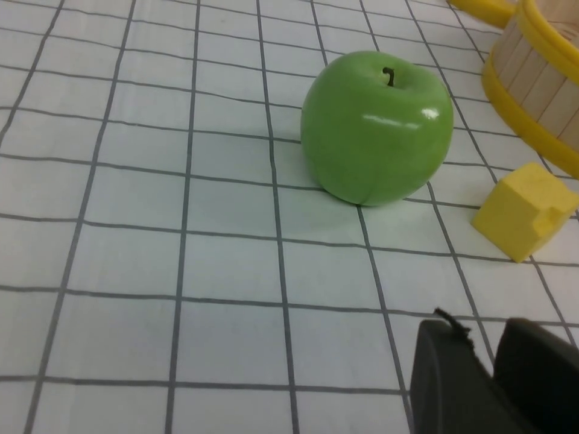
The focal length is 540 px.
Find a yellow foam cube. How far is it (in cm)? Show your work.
Location: (525, 210)
Endpoints: (496, 246), (554, 175)
Span in the image = √((554 - 496)² + (246 - 175)²) = 92 px
Real span ≈ 4.9 cm
Distance = focal length · real span / span in the image = 540 · 4.9 / 92 = 28.8 cm
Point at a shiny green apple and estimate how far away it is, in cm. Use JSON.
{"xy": [377, 126], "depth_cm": 25.5}
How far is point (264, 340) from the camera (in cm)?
22.6
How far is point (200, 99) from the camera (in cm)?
33.3
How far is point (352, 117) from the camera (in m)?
0.257
